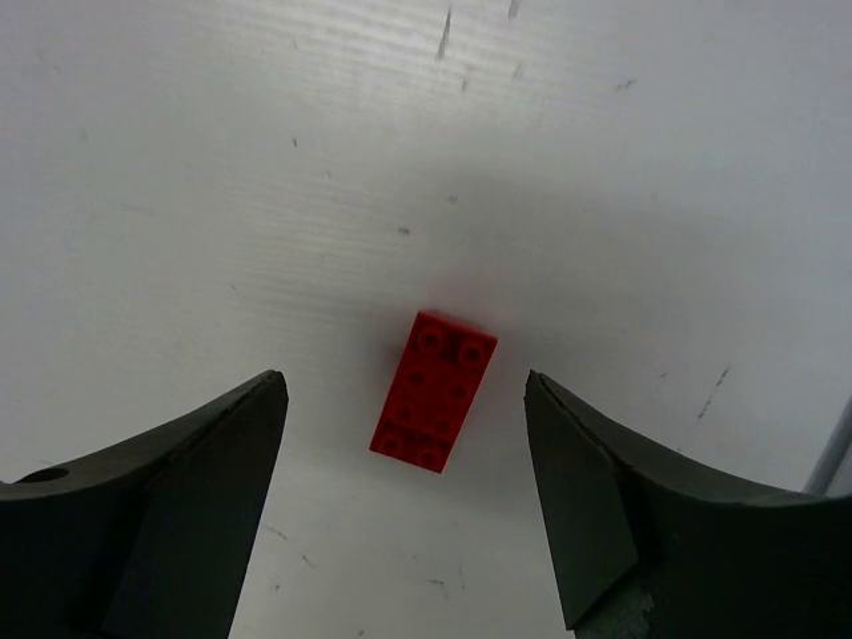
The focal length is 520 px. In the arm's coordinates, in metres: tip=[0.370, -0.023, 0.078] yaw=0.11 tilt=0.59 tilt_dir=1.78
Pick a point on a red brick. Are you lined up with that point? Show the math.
Red brick: at (433, 390)
Where the gripper would land: (417, 336)
Error right in the picture: about 0.007 m
Error up in the picture: about -0.021 m
Picture right, in the arm's axes = (cos(yaw), sin(yaw)) = (cos(0.11), sin(0.11)) = (0.994, 0.110)
Picture up, in the arm's axes = (-sin(yaw), cos(yaw)) = (-0.110, 0.994)
Move = error right * picture right + error up * picture up = 0.007 * (0.994, 0.110) + (-0.021) * (-0.110, 0.994) = (0.009, -0.020) m
Goal = tip + move = (0.370, -0.023) + (0.009, -0.020) = (0.379, -0.043) m
Length of the move = sqrt(0.009^2 + (-0.020)^2) = 0.022 m
Lined up (within 0.02 m)? 0.022 >= 0.02, so no
